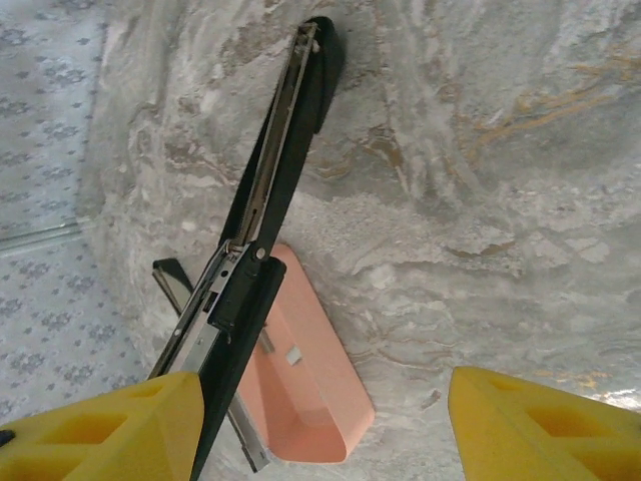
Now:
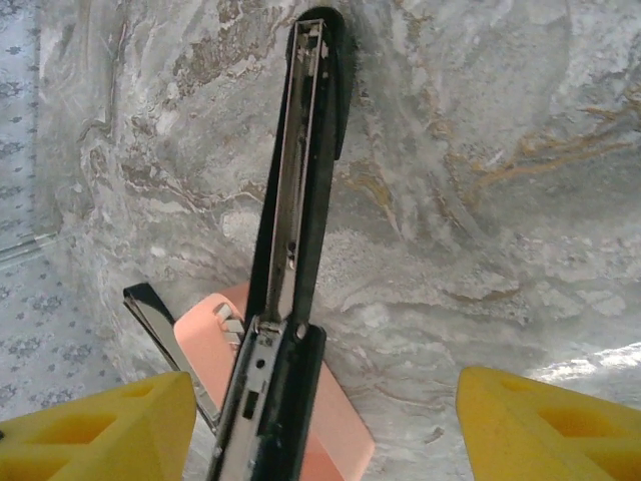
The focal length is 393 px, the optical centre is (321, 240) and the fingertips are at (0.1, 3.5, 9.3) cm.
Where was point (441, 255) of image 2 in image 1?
[445, 212]
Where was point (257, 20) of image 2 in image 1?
[297, 4]
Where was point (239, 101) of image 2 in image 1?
[275, 77]
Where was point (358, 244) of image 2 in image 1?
[370, 206]
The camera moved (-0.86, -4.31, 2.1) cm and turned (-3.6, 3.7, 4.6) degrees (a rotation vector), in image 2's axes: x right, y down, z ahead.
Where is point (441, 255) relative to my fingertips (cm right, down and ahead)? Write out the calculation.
Match in image 1: (445, 212)
Lens distortion: small
With the camera's turn undone = (445, 212) rotated by (3.6, -3.7, -4.6) degrees = (415, 179)
Disparity in y = 179 − 255 = -76 px
Pixels from centre = 179 − 240 = -61 px
Depth = (focal length × move down − pixels from centre × move ahead) ÷ disparity = (393 × (-4.31) − (-61) × 2.1) ÷ (-76) = (-1693.83 − (-128.1)) ÷ (-76) = -1565.73 ÷ (-76) = 20.6 cm
Right of the camera = (x − centre x) × depth ÷ focal length = (441 − 321) × 20.6 ÷ 393 = 6.3 cm
Down from the camera = (y − centre y) × depth ÷ focal length = (255 − 240) × 20.6 ÷ 393 = 0.8 cm
Offset = (right, down, depth) − fingertips = (6.3, 0.8, 20.6) − (0.1, 3.5, 9.3) = (6.2, -2.7, 11.3) cm
Between the fingers? no
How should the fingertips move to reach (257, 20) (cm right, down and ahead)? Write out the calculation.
Match in image 1: (297, 4)
Lens distortion: small
With the camera's turn undone = (297, 4) rotated by (3.6, -3.7, -4.6) degrees = (249, -29)
Disparity in y = -29 − 20 = -49 px
Pixels from centre = -29 − 240 = -269 px
Depth = (focal length × move down − pixels from centre × move ahead) ÷ disparity = (393 × (-4.31) − (-269) × 2.1) ÷ (-49) = (-1693.83 − (-564.9)) ÷ (-49) = -1128.93 ÷ (-49) = 23.0 cm
Right of the camera ≈ -3.8 cm
Down from the camera ≈ -13.1 cm
Offset = (right, down, depth) − fingertips = (-3.8, -13.1, 23.0) − (0.1, 3.5, 9.3) = (-3.9, -16.6, 13.7) cm
Between the fingers? no
